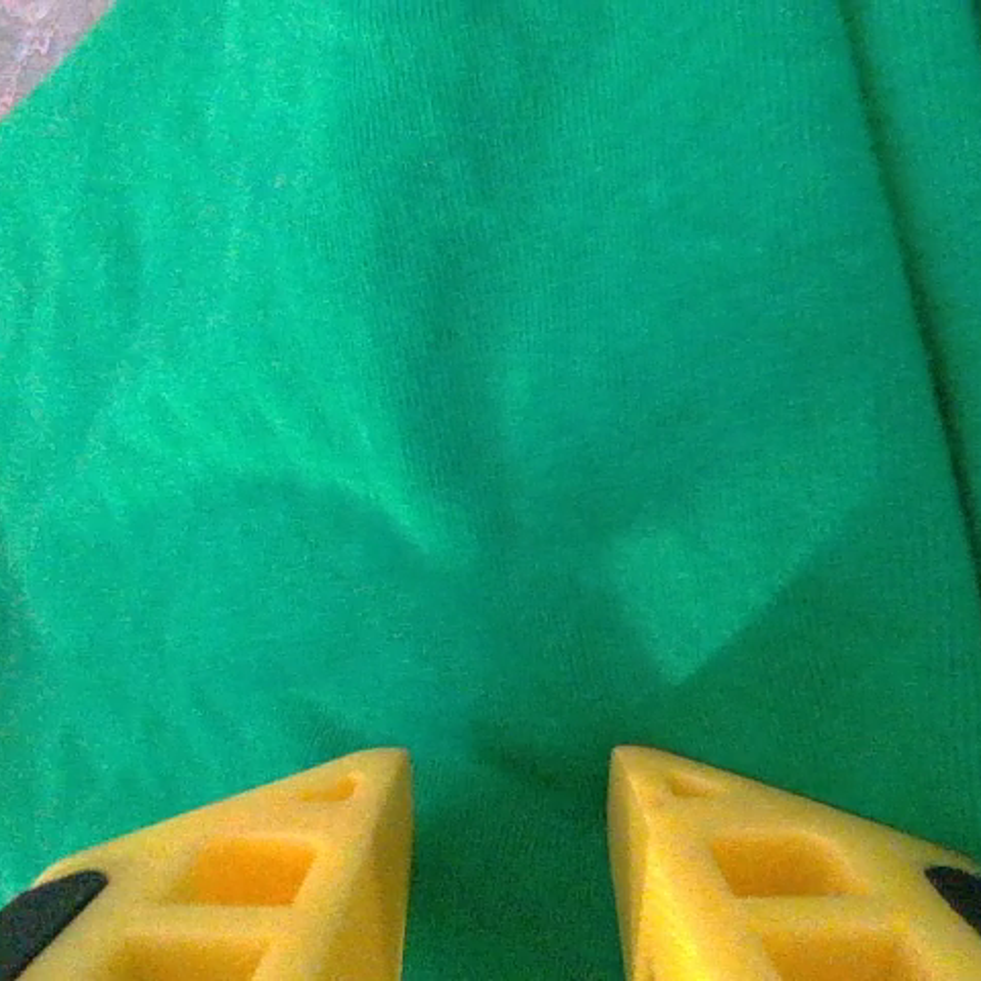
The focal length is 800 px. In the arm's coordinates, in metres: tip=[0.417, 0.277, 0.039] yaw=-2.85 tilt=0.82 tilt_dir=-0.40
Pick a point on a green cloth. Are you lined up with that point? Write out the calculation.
Green cloth: pixel (507, 389)
Spot straight below the gripper: (553, 767)
Error right in the picture ≈ -0.005 m
Error up in the picture ≈ 0.049 m
Picture right, in the arm's axes = (cos(yaw), sin(yaw)) = (cos(-2.85), sin(-2.85)) = (-0.958, -0.287)
Picture up, in the arm's axes = (-sin(yaw), cos(yaw)) = (0.287, -0.958)
Move = error right × picture right + error up × picture up = -0.005 × (-0.958, -0.287) + 0.049 × (0.287, -0.958) = (0.019, -0.046) m
Target = tip + move = (0.417, 0.277) + (0.019, -0.046) = (0.436, 0.231) m
Length of the move = √(0.019² + (-0.046)²) = 0.050 m
Lined up (within 0.02 m)? 0.050 ≥ 0.02, so no
